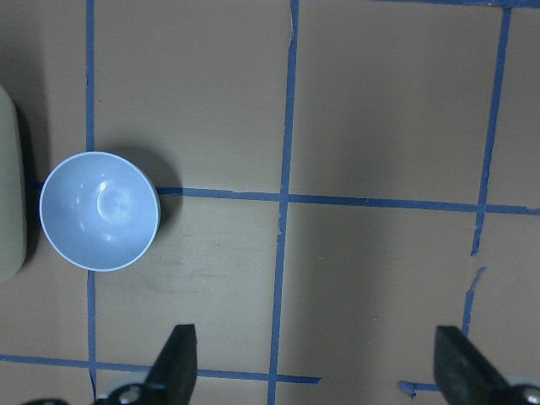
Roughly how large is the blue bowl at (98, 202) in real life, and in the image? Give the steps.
Actual size ≈ 13.3 cm
Edge pixels: (44, 184), (152, 238)
Apparent size = √((152 − 44)² + (238 − 184)²) = 121 px
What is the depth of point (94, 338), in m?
0.523
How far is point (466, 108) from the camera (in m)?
0.462
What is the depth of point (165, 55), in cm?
46.8
